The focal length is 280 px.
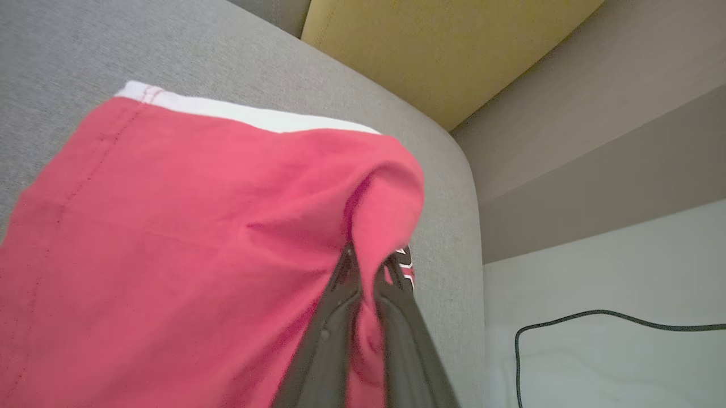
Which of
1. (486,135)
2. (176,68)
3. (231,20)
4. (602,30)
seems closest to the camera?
(176,68)

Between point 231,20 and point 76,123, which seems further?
point 231,20

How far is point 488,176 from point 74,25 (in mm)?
496

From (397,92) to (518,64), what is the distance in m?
0.168

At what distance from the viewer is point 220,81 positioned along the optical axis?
242 millimetres

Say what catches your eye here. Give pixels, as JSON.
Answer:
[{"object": "dark cable", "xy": [589, 313]}, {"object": "garment", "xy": [182, 238]}]

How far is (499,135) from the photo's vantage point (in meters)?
0.444

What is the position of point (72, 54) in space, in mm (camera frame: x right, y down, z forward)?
(-208, -123, 186)

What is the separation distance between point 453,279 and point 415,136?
0.198 m

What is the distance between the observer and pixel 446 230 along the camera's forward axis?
0.337 metres

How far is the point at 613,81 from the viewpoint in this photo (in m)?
0.316

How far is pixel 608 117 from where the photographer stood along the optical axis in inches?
12.36

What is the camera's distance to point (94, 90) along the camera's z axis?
18.5 centimetres

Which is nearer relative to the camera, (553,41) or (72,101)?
(72,101)

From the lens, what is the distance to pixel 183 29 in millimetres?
246

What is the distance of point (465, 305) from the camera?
308mm

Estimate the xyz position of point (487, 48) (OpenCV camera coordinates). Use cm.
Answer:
(16.0, -23.0, 35.4)

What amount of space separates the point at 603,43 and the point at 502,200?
0.750ft
